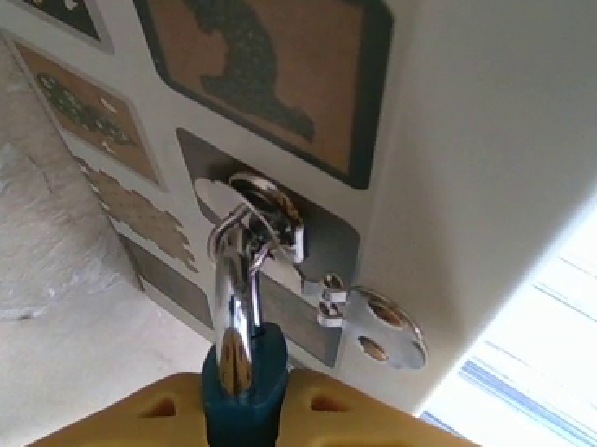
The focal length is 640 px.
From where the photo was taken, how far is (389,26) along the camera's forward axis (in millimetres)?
50

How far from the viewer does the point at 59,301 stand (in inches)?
6.21

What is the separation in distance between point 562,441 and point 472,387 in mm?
93

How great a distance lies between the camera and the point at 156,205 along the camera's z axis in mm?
122

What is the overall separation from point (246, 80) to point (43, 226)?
0.281 feet

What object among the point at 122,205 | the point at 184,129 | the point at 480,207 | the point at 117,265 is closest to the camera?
the point at 480,207

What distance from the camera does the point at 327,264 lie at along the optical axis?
9.3cm

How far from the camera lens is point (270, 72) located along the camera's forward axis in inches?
2.48

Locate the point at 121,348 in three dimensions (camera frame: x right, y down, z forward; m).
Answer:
(-0.059, 0.041, 0.209)

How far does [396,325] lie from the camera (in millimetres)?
96

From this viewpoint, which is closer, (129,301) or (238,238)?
(238,238)

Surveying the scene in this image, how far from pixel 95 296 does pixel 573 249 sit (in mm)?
609

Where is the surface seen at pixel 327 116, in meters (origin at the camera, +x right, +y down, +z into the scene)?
(0.003, -0.011, 0.064)

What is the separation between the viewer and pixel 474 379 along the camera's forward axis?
0.678m

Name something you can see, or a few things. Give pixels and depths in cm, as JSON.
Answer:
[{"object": "hasp", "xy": [366, 324], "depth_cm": 10.2}, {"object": "white box", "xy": [535, 30], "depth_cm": 4.4}]

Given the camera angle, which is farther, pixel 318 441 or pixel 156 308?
pixel 156 308

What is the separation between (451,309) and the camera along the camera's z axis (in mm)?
82

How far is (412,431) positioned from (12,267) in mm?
94
